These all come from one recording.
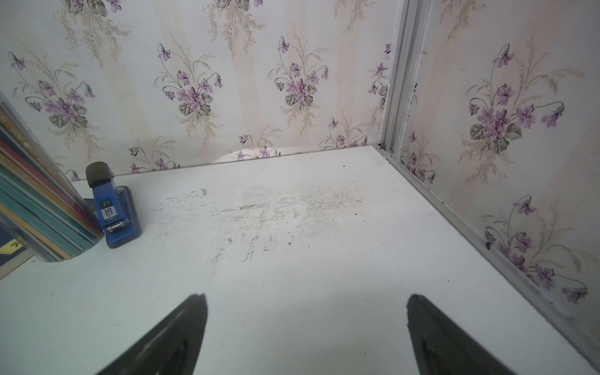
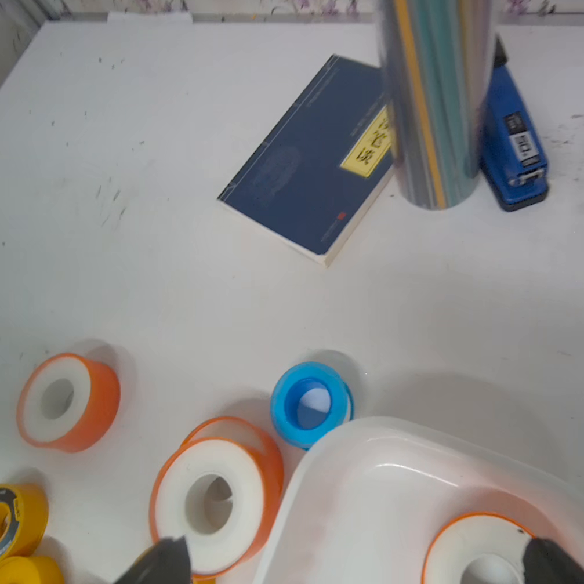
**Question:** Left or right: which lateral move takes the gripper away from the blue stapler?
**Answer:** left

